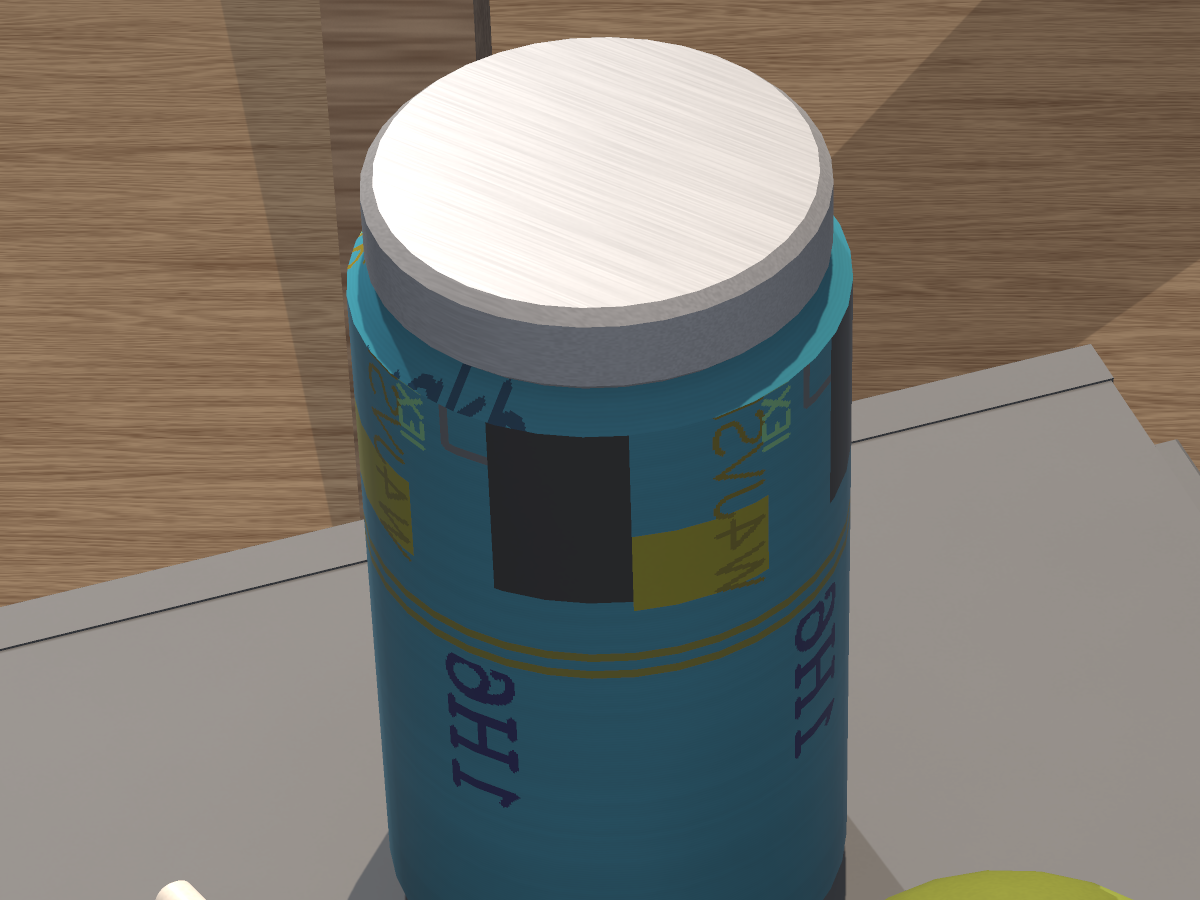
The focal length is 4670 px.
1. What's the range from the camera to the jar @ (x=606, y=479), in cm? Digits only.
68
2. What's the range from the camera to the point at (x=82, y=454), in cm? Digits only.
291
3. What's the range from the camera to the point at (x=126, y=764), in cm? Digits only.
81
